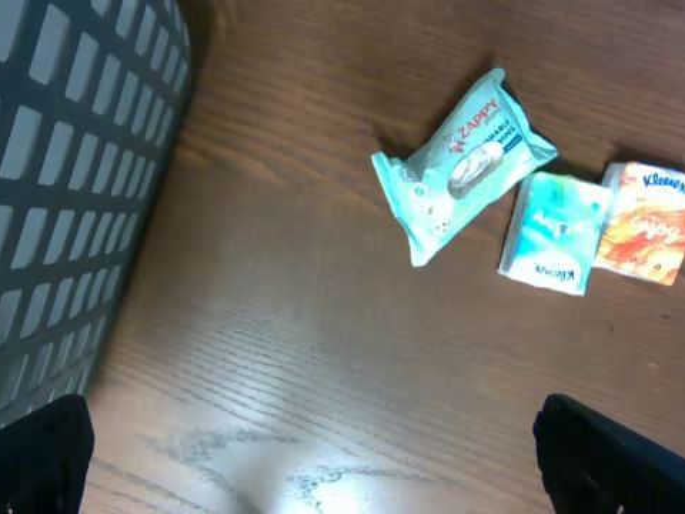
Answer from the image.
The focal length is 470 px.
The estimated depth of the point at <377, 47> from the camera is 34 cm.
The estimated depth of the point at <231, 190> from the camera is 34 cm.
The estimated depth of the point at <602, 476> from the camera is 7 cm.
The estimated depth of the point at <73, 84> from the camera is 17 cm.
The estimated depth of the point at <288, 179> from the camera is 34 cm.
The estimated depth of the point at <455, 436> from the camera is 35 cm.
